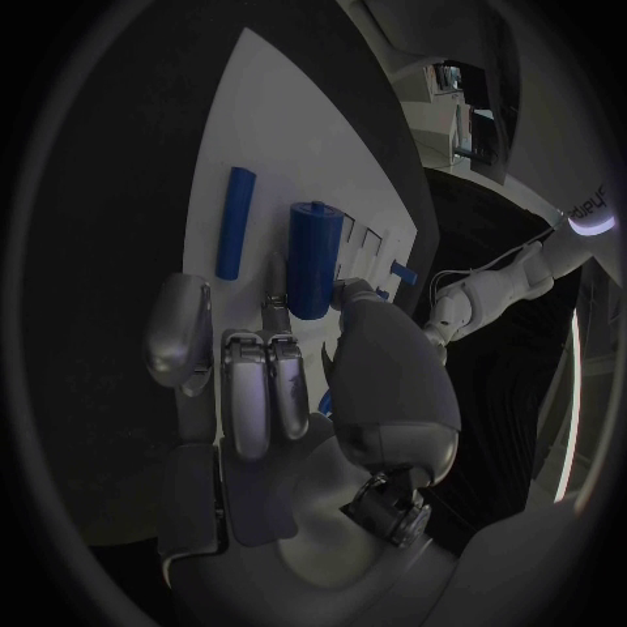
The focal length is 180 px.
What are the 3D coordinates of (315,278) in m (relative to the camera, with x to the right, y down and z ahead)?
(0.004, -0.017, 0.108)

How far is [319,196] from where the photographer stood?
13.0 cm

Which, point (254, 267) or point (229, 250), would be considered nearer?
point (229, 250)

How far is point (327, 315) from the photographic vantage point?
0.20m

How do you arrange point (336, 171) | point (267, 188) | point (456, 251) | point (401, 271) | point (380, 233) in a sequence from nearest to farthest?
point (267, 188) → point (336, 171) → point (380, 233) → point (401, 271) → point (456, 251)

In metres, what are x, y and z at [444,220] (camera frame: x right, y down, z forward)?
(0.951, -0.521, 0.950)

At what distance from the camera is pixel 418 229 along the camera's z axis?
1.058 feet

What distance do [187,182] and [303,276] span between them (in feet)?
0.27

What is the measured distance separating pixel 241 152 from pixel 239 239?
0.139 feet

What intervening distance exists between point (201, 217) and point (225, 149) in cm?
3.3

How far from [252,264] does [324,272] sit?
50 mm

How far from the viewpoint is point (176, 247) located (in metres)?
0.08

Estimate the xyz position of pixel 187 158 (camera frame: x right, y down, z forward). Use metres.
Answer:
(-0.063, -0.064, 0.065)

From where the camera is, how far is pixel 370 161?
0.15m

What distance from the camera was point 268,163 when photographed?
0.309 feet

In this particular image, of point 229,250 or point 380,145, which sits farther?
point 380,145

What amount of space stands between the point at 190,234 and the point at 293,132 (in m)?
0.08

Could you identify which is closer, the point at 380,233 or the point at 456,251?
the point at 380,233

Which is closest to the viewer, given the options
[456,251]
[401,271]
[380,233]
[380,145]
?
[380,145]

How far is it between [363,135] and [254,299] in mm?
161

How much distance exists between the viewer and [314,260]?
103 mm

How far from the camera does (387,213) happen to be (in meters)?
0.21

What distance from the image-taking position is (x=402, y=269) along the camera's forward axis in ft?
0.83
